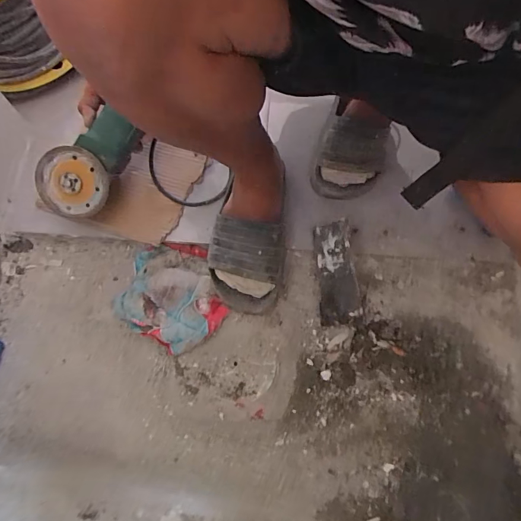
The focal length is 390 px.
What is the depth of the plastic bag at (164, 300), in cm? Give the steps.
Edge pixels: (134, 260), (226, 316)
Real span ≈ 15.4 cm
Apparent span = √((226 - 134)² + (316 - 260)²) = 108 px
Depth = focal length · real span / apparent span = 390 · 15.4 / 108 = 55.6 cm
